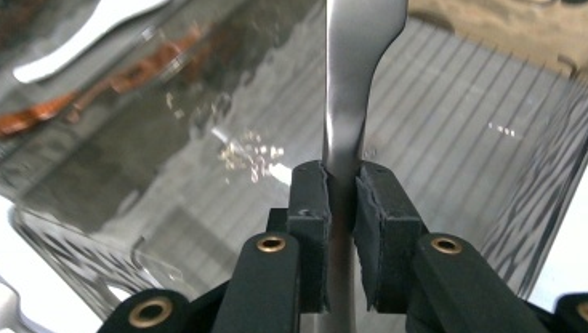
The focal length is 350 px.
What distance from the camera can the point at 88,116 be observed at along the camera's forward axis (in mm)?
158

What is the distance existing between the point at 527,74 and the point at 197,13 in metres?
0.200

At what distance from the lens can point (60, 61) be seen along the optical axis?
0.265 m

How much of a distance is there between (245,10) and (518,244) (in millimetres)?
174

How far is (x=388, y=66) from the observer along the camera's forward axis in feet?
0.751

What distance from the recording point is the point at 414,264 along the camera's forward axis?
0.228 ft

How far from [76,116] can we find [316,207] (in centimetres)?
12.9

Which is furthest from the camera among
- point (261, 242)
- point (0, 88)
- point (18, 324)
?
point (0, 88)

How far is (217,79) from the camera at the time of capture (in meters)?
0.200

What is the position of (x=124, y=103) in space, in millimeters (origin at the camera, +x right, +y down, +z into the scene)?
(-81, -31, 169)

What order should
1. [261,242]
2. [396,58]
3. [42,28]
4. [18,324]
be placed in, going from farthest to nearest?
[42,28]
[396,58]
[18,324]
[261,242]

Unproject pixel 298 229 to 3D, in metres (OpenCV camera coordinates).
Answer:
(0.001, 0.013, 0.073)

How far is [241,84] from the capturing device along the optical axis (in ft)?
0.690

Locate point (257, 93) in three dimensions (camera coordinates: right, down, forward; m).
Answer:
(-0.023, -0.046, 0.222)

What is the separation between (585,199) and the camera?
17.4cm

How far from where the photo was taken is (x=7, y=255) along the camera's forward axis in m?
0.205

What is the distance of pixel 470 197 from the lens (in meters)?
0.184

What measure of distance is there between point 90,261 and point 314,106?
5.73 inches

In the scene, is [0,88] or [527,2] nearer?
[527,2]

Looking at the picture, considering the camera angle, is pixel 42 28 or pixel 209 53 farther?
pixel 42 28

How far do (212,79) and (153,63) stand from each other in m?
0.036

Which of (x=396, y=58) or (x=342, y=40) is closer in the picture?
(x=342, y=40)

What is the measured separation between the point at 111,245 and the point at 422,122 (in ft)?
0.635
